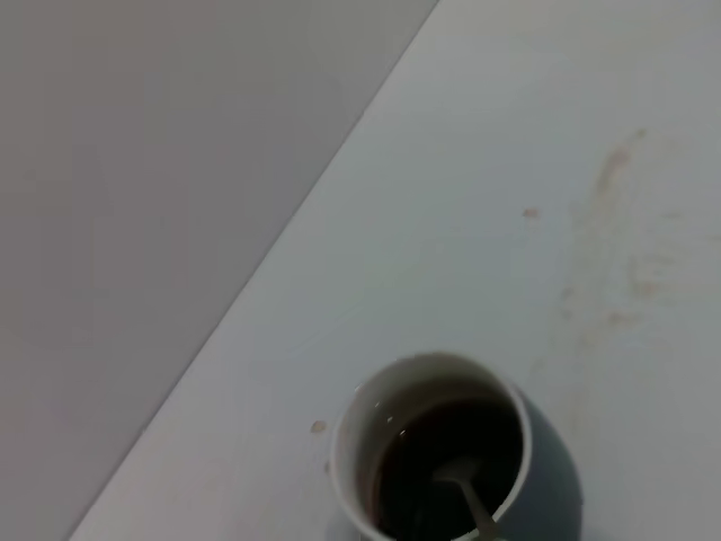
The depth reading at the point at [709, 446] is 30.1 centimeters.
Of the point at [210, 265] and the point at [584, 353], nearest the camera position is the point at [584, 353].
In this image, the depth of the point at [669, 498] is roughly 29.6 centimeters.
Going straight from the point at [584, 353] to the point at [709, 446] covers 7.1 centimeters.
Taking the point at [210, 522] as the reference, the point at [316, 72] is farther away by 10.8 centimeters.
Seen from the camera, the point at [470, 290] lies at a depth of 40.2 centimeters.
